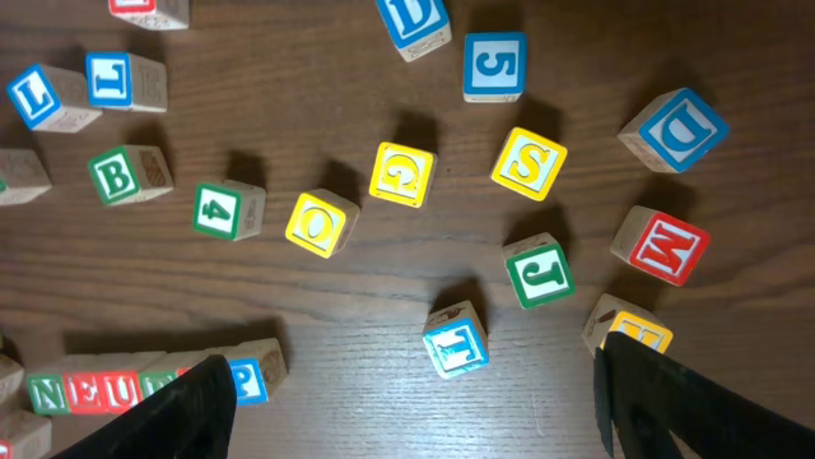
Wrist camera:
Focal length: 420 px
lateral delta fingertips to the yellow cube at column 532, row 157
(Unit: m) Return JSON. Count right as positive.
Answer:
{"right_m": 0.07}
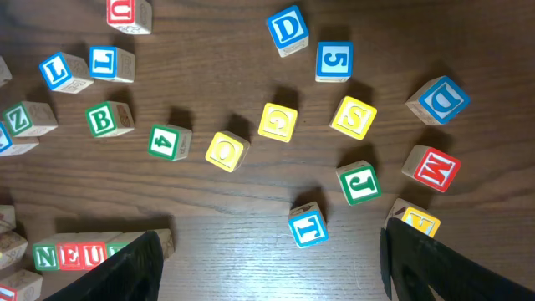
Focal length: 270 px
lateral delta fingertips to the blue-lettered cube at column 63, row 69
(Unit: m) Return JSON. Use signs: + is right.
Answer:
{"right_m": -0.21}
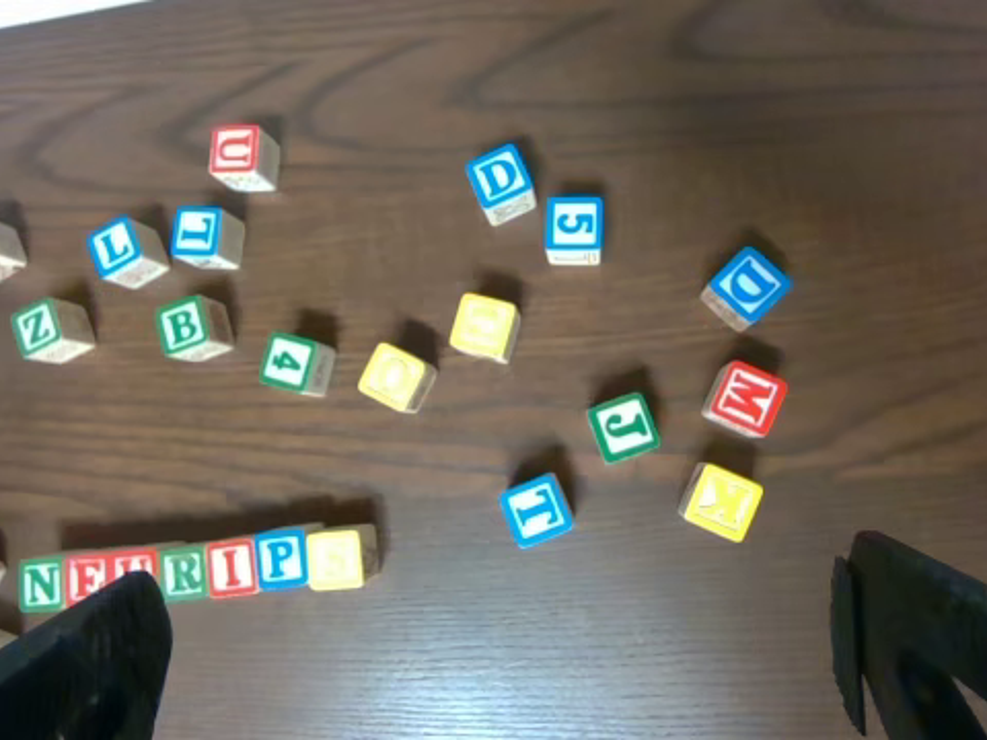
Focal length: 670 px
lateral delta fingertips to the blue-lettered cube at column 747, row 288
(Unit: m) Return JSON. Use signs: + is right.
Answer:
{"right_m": 0.13}
